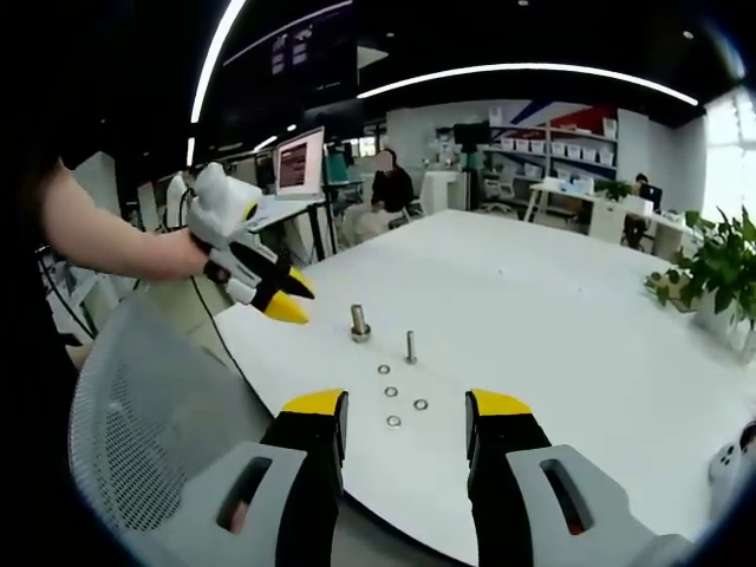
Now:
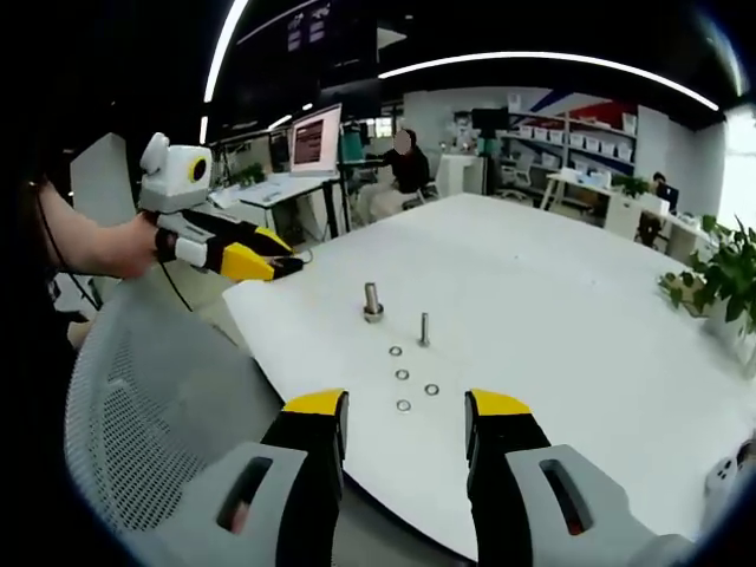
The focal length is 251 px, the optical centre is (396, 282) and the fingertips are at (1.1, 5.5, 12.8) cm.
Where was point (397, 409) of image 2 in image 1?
[387, 424]
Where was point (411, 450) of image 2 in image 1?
[404, 463]
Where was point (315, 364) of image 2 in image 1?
[306, 384]
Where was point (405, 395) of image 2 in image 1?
[395, 411]
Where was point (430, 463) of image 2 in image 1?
[423, 474]
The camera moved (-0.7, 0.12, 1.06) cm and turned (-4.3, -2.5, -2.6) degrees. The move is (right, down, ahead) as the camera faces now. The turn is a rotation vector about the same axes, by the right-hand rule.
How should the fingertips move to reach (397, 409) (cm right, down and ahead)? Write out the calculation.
Match in image 1: (387, 424)
Lens distortion: too large to triangulate
Depth by eye ≈ 27.2 cm
Right of the camera ≈ 0.1 cm
Down from the camera ≈ 15.2 cm
From the fingertips = (right, down, depth) - fingertips = (0.1, 15.2, 27.2) - (1.1, 5.5, 12.8) = (-1.0, 9.7, 14.4) cm
Is that point where the fingertips would close? no
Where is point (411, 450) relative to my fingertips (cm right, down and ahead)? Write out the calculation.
Match in image 1: (404, 463)
Lens distortion: too large to triangulate
Depth by eye ≈ 22.4 cm
Right of the camera ≈ 1.6 cm
Down from the camera ≈ 18.1 cm
From the fingertips = (right, down, depth) - fingertips = (1.6, 18.1, 22.4) - (1.1, 5.5, 12.8) = (0.5, 12.6, 9.6) cm
Is that point where the fingertips would close? no
